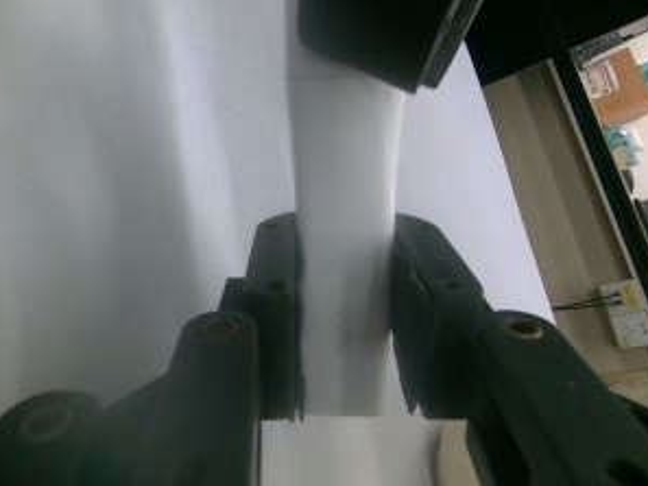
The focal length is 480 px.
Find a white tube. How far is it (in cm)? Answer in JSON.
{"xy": [343, 105], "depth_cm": 8.0}
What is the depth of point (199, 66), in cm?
15.5
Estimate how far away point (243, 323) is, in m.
0.071
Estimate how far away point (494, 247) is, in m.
0.346
